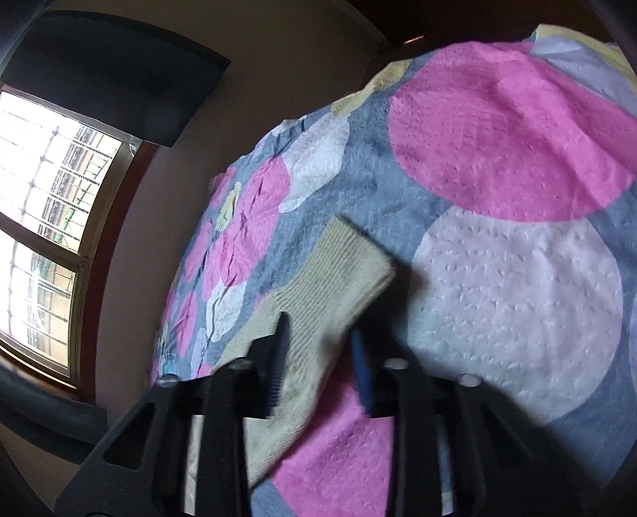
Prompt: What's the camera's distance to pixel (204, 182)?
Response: 737 millimetres from the camera.

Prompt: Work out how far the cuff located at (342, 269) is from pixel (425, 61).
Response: approx 159 millimetres

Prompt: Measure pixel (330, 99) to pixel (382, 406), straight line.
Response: It's about 1197 millimetres.

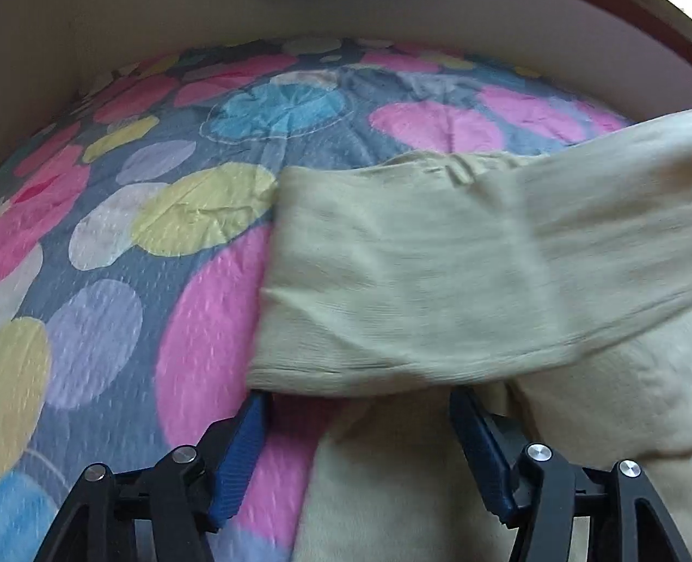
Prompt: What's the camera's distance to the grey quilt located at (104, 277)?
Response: 159 millimetres from the camera.

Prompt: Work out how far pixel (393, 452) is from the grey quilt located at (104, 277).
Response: approx 179 millimetres

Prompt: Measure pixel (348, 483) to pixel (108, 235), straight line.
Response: It's about 209 millimetres.

